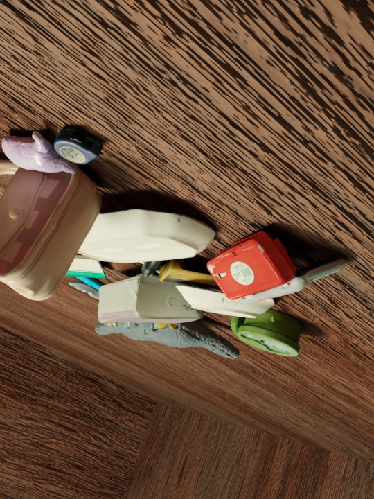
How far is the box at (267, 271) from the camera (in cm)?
90.2
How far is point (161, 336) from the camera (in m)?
1.396
